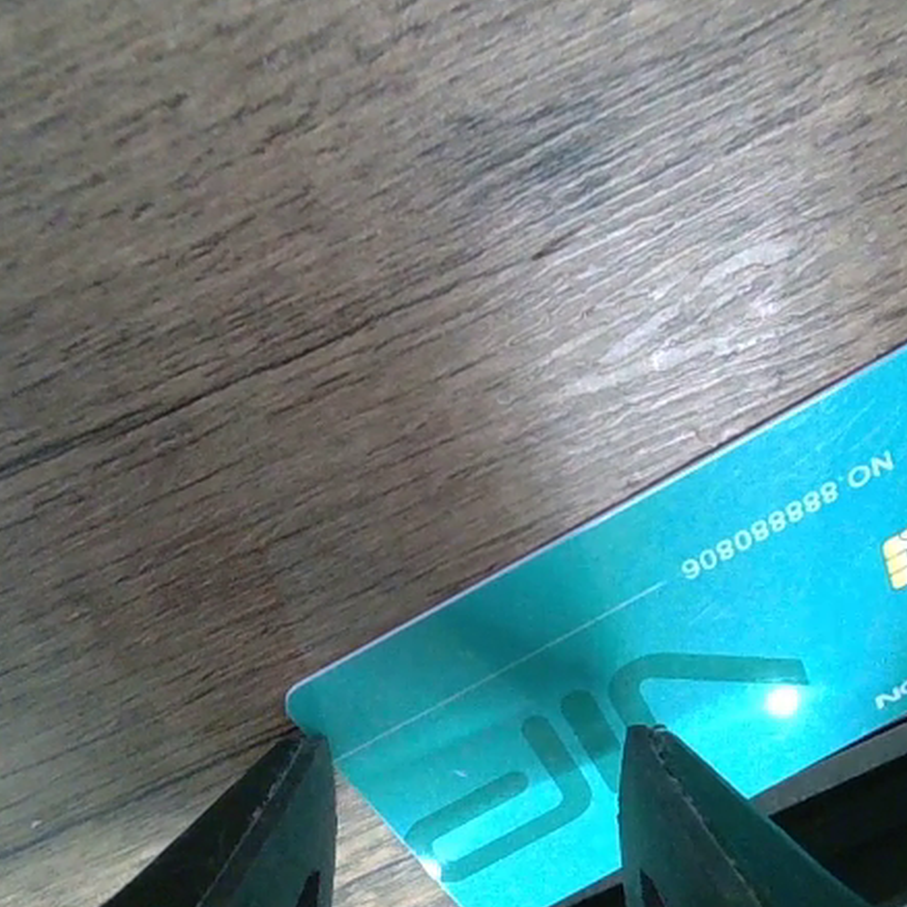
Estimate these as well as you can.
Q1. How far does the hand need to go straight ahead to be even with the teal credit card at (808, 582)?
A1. 1.3 cm in the pointing direction.

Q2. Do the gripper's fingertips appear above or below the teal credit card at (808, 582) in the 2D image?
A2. In the 2D image, the gripper's fingertips are below the teal credit card at (808, 582).

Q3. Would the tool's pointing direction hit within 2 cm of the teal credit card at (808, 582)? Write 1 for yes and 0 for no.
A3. 0

